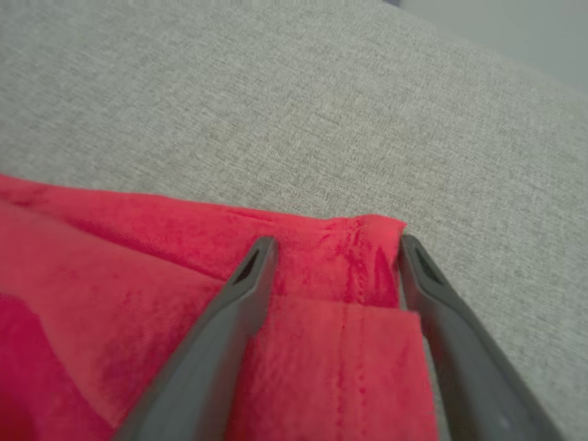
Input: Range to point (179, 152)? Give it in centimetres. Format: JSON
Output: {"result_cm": 11.9}
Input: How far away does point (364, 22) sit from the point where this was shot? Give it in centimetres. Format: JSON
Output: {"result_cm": 15.7}
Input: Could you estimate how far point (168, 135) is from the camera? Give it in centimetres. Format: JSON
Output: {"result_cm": 12.1}
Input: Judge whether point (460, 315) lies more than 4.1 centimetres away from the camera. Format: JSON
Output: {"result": true}
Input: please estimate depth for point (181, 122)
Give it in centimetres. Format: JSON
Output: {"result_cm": 12.4}
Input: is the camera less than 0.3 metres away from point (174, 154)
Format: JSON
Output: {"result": true}
